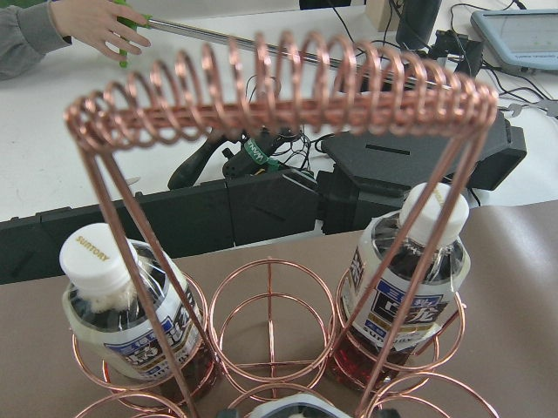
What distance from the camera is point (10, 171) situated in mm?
625

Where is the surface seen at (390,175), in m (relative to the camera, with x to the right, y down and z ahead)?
(0.127, -0.041, 0.465)

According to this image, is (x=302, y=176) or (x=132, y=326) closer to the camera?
(x=132, y=326)

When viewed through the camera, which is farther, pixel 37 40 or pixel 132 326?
pixel 37 40

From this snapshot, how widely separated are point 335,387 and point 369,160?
257 mm

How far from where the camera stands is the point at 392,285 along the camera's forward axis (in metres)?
0.222

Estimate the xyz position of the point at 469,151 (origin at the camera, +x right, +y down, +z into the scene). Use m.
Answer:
(0.047, -0.015, 0.100)

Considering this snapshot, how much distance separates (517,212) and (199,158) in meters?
0.409

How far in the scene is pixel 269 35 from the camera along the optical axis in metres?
0.878

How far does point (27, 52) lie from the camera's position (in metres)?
0.729

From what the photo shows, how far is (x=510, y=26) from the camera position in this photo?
0.874 m

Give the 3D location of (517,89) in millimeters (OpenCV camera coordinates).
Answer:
(462, -237, 784)

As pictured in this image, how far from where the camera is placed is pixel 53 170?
62.9cm

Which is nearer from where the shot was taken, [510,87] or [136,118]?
[136,118]

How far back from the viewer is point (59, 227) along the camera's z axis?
0.409 m

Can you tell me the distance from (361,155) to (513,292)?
0.218 metres

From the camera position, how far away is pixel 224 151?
586mm

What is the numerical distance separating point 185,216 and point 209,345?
0.197 m

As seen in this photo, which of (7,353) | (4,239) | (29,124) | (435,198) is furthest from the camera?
(29,124)

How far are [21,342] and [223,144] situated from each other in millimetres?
369

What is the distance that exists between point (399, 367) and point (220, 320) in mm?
189

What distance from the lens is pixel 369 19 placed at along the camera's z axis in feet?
3.031

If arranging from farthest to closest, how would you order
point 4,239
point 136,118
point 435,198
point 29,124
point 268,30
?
1. point 268,30
2. point 29,124
3. point 4,239
4. point 435,198
5. point 136,118
